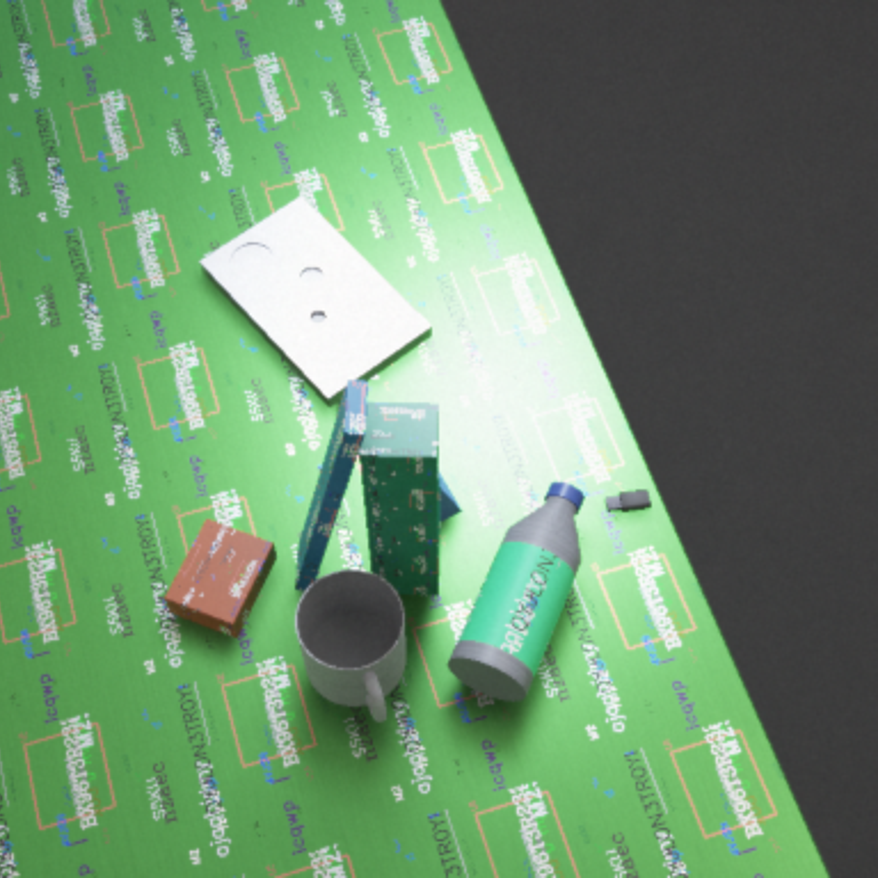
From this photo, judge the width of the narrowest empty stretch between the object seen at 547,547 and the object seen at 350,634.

3.4 centimetres

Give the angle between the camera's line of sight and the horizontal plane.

60°

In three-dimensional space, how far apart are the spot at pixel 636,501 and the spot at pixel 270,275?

38.0 centimetres

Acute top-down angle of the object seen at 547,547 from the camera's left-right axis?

67°

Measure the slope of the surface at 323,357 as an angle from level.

0°

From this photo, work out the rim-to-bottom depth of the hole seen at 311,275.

0.7 centimetres

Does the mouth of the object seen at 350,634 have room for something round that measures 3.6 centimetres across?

yes

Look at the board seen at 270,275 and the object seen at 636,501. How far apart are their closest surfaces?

21.5 centimetres

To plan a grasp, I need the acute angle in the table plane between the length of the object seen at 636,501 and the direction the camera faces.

82°

